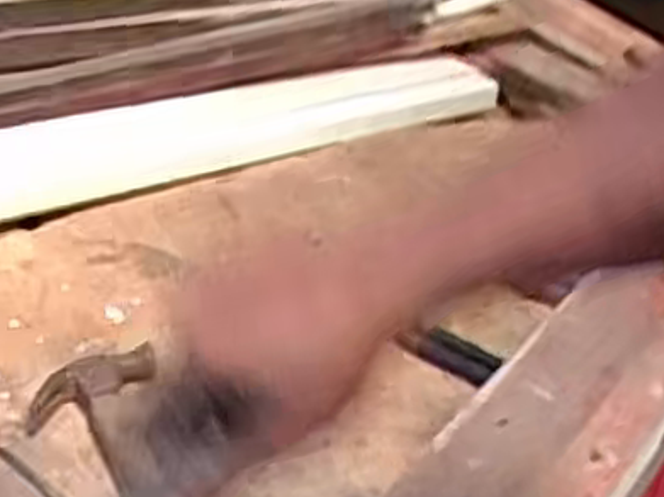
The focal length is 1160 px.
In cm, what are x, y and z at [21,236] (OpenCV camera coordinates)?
(-31.7, -1.2, 115.9)

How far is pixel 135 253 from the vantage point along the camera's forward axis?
1152 millimetres

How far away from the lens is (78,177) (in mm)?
1213

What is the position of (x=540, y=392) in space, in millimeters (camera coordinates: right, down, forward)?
(155, 108, 887)

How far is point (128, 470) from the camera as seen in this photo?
865mm

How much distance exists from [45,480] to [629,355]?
46.0 cm

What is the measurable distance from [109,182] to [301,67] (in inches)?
13.17

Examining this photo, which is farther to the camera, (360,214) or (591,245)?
(360,214)

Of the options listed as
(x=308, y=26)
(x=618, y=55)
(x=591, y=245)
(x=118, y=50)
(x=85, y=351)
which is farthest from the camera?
(x=618, y=55)

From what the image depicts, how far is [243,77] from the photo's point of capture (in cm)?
141.3

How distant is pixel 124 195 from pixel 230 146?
6.12 inches

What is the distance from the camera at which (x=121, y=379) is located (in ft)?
3.167

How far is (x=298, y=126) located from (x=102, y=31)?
0.270 metres

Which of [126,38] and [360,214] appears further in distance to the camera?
[126,38]

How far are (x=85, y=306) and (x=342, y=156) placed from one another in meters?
0.399

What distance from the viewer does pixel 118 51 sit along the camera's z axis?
1.376 meters

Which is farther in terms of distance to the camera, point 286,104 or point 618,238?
point 286,104

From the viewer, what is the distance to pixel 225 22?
1.475 m

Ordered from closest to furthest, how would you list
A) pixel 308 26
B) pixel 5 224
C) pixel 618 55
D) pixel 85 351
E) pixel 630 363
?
pixel 630 363 → pixel 85 351 → pixel 5 224 → pixel 308 26 → pixel 618 55

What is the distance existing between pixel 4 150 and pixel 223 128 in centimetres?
25.9

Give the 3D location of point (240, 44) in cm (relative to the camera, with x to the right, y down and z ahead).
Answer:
(-11.5, -25.6, 144.9)

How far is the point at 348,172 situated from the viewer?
4.342 feet

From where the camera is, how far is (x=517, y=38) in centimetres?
158.4
